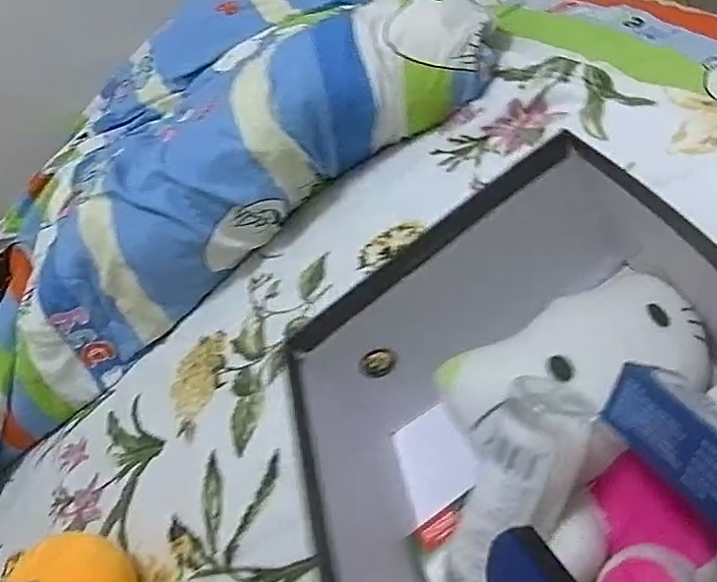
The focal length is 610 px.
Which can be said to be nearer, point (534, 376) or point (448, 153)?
point (534, 376)

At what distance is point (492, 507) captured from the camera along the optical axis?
0.721ft

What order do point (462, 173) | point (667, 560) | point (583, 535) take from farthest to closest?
1. point (462, 173)
2. point (583, 535)
3. point (667, 560)

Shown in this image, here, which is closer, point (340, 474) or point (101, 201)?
point (340, 474)

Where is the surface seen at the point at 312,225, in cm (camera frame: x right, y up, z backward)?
(-4.9, 7.1, -65.2)

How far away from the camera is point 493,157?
20.64 inches

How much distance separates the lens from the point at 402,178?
59.9cm

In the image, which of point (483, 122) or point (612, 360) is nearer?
point (612, 360)

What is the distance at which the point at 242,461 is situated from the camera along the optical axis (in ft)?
1.559

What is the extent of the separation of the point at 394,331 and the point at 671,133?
10.44 inches

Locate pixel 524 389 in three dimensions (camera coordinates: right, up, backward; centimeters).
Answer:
(7.0, -3.9, -24.3)

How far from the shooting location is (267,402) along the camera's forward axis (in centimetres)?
50.5

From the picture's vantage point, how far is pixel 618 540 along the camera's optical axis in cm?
21.1

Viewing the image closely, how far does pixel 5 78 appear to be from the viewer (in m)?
1.040

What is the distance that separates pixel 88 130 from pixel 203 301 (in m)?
0.517

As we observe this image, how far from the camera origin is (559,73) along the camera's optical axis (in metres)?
0.527

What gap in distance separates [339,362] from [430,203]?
237 mm

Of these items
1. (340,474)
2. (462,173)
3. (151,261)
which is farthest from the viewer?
(151,261)

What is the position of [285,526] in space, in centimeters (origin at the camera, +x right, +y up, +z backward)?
(-4.8, -16.5, -40.0)

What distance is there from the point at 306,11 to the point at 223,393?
68.9 centimetres

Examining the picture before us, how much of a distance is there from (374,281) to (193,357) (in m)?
0.361

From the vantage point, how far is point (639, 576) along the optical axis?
18.5 cm

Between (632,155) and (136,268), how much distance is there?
516mm
